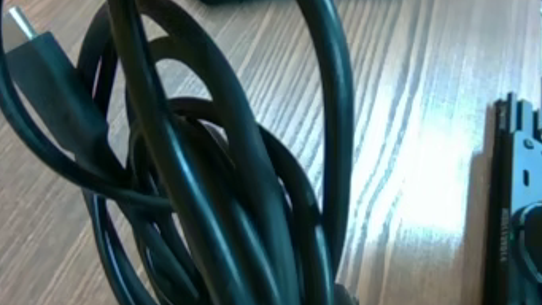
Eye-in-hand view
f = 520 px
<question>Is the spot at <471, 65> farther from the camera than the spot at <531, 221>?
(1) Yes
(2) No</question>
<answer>(1) Yes</answer>
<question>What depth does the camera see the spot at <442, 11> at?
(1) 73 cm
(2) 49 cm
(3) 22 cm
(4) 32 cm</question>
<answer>(2) 49 cm</answer>
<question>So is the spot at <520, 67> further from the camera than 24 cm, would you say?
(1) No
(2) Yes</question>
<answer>(2) Yes</answer>
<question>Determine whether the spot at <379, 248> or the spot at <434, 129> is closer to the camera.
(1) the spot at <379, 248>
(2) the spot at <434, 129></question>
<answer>(1) the spot at <379, 248></answer>
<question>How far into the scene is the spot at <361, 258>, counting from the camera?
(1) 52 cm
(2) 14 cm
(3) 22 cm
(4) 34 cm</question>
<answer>(4) 34 cm</answer>
